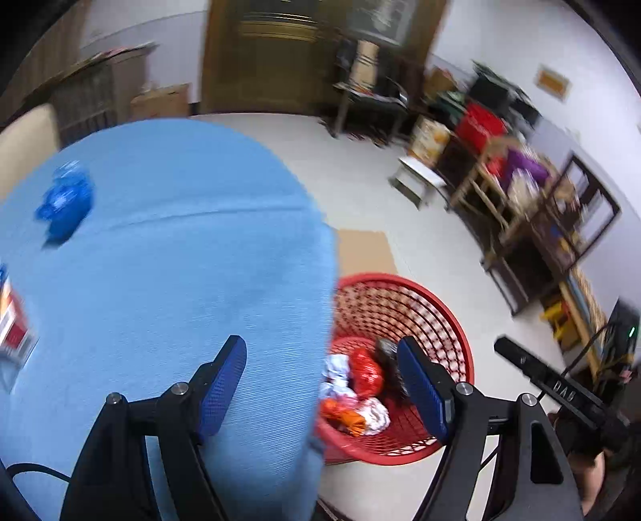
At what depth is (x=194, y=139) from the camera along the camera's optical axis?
0.36 meters

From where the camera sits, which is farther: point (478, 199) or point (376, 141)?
point (376, 141)

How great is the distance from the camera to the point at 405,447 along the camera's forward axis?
0.22 meters

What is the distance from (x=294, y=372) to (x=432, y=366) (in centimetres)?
11.8

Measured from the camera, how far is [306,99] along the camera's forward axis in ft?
6.69

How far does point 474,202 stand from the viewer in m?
1.50

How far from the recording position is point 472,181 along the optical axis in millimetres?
1317

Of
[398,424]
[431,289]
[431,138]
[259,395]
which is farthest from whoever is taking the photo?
[431,138]

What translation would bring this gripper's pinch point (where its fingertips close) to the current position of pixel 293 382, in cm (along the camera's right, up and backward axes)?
(-1.9, -4.6, -4.1)

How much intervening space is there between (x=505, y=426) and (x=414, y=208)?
1595 mm

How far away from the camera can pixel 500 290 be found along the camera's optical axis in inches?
47.43

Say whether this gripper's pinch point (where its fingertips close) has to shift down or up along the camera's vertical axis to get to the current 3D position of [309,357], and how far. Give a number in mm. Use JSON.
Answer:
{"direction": "down", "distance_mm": 30}

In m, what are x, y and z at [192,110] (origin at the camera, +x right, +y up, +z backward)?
(-1.229, 1.601, -1.755)

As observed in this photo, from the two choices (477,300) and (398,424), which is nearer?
(398,424)

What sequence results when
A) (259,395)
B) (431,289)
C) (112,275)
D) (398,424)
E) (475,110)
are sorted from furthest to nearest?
(475,110) → (431,289) → (398,424) → (112,275) → (259,395)

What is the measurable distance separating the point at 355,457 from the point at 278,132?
211.7 centimetres

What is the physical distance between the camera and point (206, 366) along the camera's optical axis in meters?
0.08

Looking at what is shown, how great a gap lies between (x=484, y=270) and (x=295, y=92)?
228.4 centimetres

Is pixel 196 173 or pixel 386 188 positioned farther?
pixel 386 188

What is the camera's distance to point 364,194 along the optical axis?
142.6cm

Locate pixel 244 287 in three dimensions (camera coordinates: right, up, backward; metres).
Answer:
(-0.065, -0.011, -0.210)

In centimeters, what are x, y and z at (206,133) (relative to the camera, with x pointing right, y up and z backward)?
(-21.5, 27.1, -37.9)

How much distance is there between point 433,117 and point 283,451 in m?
2.71

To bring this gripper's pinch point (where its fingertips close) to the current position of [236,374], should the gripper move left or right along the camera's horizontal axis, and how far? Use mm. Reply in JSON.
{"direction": "left", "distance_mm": 36}

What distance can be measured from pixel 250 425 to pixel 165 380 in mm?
73

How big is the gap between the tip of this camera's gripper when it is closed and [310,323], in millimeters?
75

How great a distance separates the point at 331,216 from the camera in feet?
4.08
